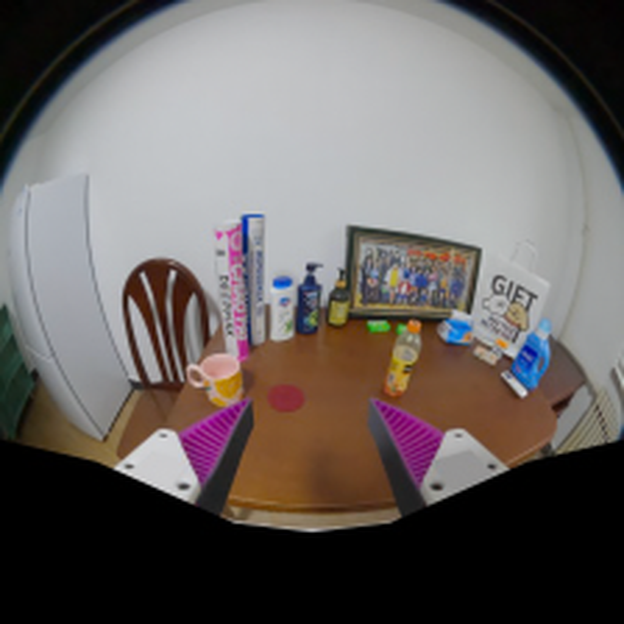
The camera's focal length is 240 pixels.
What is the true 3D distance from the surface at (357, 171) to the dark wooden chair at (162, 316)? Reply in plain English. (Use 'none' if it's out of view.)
Straight-line distance, the surface at (357, 171) to the dark wooden chair at (162, 316): 0.965 m.

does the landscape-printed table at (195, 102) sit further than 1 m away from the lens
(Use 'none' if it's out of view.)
none

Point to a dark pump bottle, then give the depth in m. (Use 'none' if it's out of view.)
(307, 302), 0.781 m

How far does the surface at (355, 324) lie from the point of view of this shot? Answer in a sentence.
The surface at (355, 324) has a depth from the camera of 0.931 m.

